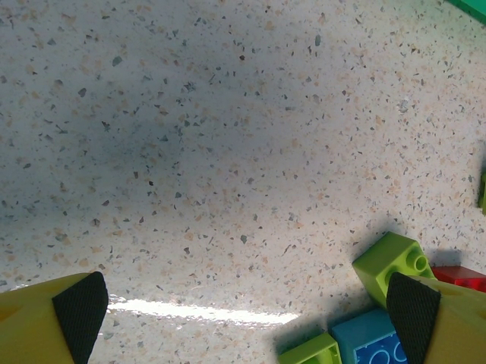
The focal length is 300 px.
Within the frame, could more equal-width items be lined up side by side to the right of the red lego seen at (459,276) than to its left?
No
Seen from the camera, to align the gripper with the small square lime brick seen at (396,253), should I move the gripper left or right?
Right
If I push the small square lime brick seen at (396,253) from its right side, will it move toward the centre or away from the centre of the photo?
Toward the centre
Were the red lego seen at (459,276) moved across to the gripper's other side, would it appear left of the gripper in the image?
Yes
